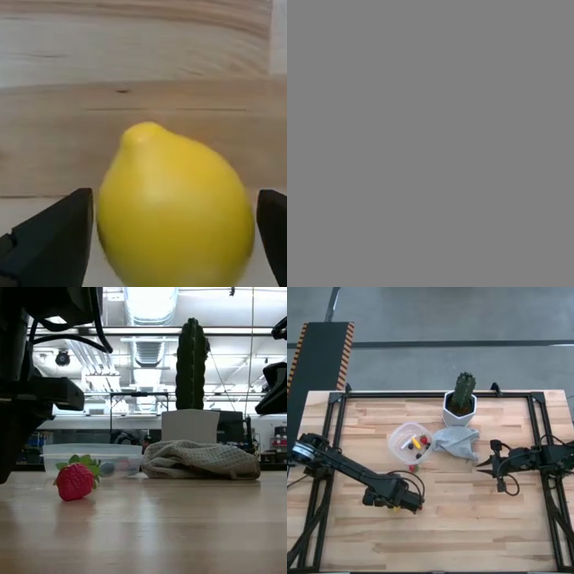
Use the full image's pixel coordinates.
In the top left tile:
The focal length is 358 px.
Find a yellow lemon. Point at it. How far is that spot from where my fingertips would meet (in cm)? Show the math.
Where the fingertips would meet: at (176, 204), depth ≈ 11.0 cm
Yellow lemon: at (174, 217), depth ≈ 10.1 cm
Forward = object depth - fingertip depth = 10.1 - 11.0 = -0.9 cm
Right of the fingertips ≈ -0.1 cm
Down from the fingertips ≈ 0.2 cm
Straight-line distance = sqrt(forward^2 + right^2 + down^2) = sqrt((-0.9)^2 + (-0.1)^2 + 0.2^2) = 0.9 cm
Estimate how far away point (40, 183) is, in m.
0.138
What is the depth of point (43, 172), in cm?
13.6
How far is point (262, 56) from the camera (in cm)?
11.6
